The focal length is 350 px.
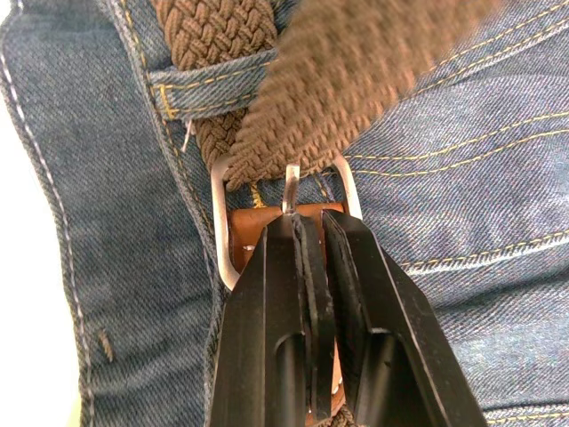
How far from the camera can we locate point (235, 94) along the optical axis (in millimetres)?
95

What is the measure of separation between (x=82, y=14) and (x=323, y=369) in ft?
0.372

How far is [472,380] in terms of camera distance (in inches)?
4.18

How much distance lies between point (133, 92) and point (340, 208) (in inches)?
2.77

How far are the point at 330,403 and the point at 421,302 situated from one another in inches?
1.05

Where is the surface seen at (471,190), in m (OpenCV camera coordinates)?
(0.060, -0.006, 0.112)

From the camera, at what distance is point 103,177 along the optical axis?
3.91 inches

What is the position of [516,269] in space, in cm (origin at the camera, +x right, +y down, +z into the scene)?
(7.3, 1.9, 11.0)

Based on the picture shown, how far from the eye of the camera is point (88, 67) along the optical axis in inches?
3.97

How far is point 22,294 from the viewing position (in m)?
0.095

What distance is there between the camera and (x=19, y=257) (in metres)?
0.096

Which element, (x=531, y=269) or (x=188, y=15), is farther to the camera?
(x=531, y=269)

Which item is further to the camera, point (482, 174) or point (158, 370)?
point (482, 174)

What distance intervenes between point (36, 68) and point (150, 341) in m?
0.082

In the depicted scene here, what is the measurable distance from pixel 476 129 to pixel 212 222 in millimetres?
92

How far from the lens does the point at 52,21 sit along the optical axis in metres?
0.100

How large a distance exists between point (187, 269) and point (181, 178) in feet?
0.085

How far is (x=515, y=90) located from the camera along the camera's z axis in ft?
0.395

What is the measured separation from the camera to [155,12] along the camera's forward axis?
0.306 feet

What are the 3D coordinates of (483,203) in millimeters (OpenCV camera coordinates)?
(63, -2, 111)
